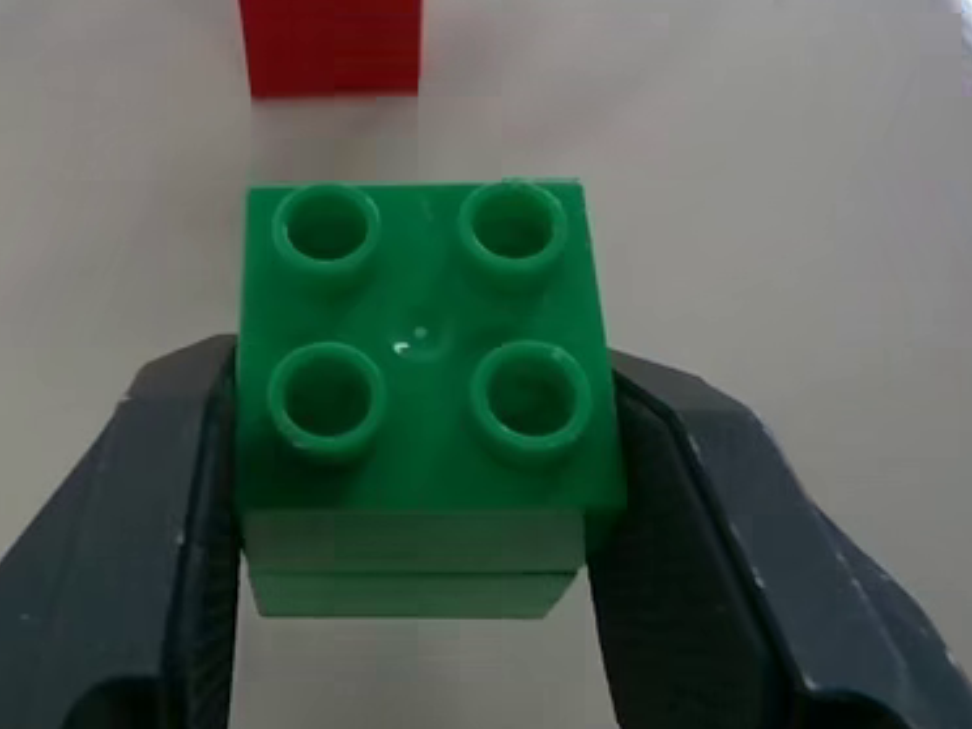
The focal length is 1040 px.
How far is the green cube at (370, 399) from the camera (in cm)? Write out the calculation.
Physical size ≈ 3.1 cm
Edge pixels: (239, 399), (612, 399)
Apparent size = 612 - 239 = 373 px
Depth = focal length × physical size / apparent size = 1040 × 3.1 / 373 = 8.6 cm
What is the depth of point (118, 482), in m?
0.07
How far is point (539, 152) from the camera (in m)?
0.19
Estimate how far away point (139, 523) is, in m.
0.07
